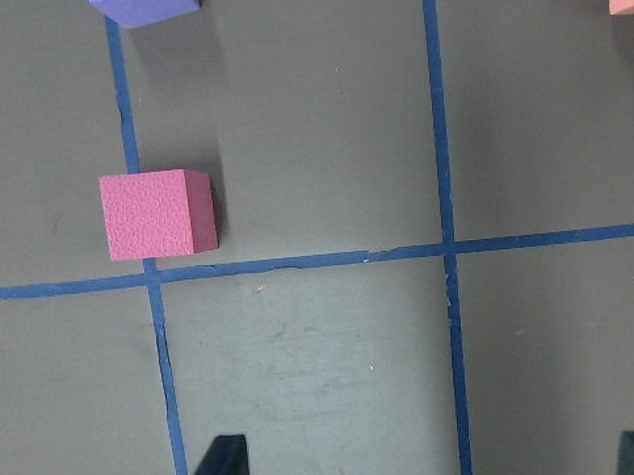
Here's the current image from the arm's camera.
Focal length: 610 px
Question: If you spun the picture half a turn, which of the pinkish-red block located at (158, 211) or the purple block located at (134, 4) would sit lower in the frame?
Answer: the purple block

Question: Using top-left origin pixel coordinates, which of the pinkish-red block located at (158, 211) or the purple block located at (134, 4) has the minimum vertical coordinate?
Answer: the purple block

